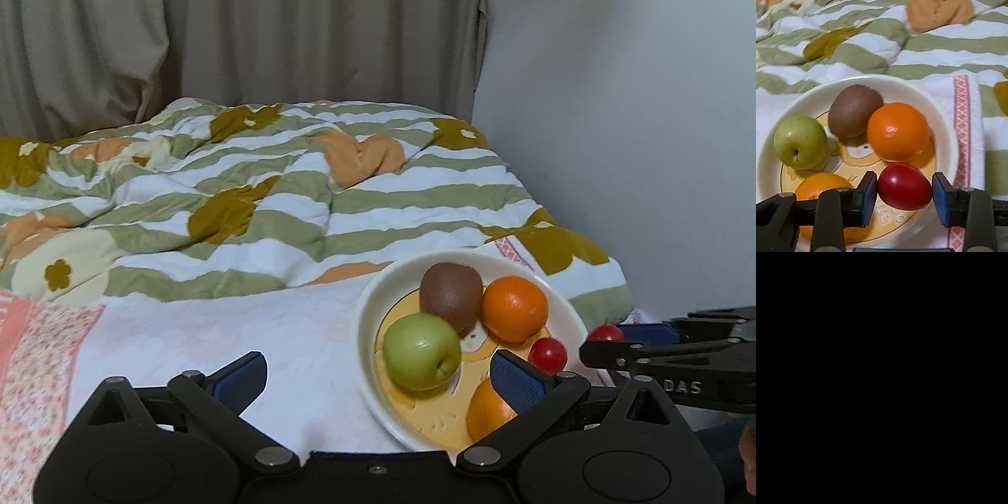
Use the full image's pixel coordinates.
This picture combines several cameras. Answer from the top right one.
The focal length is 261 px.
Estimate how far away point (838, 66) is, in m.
0.58
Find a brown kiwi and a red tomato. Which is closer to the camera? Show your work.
Brown kiwi: at (855, 110), depth ≈ 25.3 cm
Red tomato: at (904, 187), depth ≈ 13.3 cm
Compare the depths: 13.3 < 25.3
Closer to the camera: red tomato
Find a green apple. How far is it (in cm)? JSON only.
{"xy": [801, 142], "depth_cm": 22.3}
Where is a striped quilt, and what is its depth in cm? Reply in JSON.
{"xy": [864, 34], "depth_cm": 66.8}
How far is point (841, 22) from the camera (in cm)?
79.7
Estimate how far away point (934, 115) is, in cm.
25.1
